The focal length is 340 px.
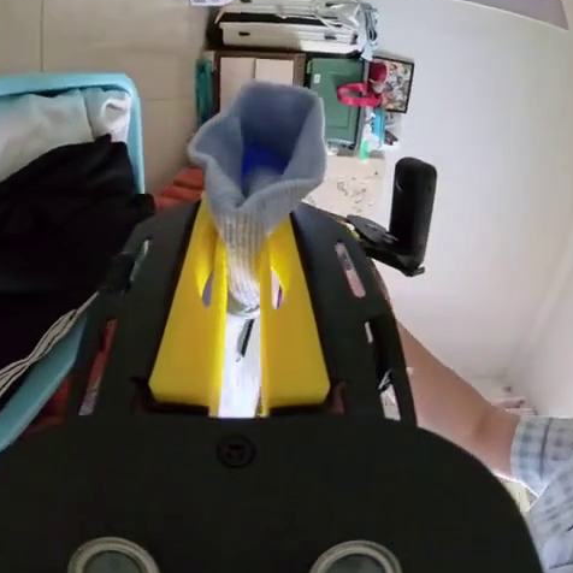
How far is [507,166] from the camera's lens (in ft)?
7.435

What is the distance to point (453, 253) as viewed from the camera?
2734 mm

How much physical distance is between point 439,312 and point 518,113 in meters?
1.856

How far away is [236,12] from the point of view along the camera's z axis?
130.9 centimetres

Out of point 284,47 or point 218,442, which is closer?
point 218,442

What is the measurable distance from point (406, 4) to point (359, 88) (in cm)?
78.8

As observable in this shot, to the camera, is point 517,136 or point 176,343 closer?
point 176,343

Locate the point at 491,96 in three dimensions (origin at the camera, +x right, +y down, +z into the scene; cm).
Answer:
(156.5, -124.7, 196.0)

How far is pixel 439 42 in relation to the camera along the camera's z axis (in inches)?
69.56

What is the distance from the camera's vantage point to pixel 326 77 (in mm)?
1682

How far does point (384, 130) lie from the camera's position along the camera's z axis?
1981 millimetres

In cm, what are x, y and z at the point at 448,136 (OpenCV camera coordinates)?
(122.2, -100.9, 215.9)

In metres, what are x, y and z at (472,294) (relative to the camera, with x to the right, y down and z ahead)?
(1.734, 0.159, 2.980)

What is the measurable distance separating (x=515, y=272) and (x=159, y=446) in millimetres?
3525

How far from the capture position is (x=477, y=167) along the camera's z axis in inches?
89.95

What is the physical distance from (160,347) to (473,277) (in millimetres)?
3288

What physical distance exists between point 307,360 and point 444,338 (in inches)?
143.52

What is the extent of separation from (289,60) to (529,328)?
140.83 inches

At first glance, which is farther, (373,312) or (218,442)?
(373,312)

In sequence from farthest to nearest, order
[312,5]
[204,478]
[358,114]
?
1. [358,114]
2. [312,5]
3. [204,478]

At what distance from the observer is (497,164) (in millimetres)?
2259

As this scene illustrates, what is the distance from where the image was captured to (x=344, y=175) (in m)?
2.309

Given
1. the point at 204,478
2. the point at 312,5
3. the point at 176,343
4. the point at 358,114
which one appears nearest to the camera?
the point at 204,478
